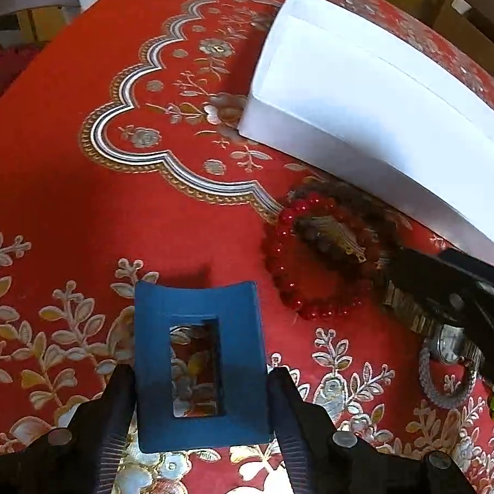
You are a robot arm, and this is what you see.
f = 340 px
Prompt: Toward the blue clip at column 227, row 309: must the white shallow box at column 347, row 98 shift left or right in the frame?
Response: left

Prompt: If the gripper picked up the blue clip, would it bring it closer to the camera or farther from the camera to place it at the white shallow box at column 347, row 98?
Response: farther

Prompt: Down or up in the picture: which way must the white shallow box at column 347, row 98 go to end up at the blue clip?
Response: down

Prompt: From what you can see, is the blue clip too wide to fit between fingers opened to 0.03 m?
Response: yes

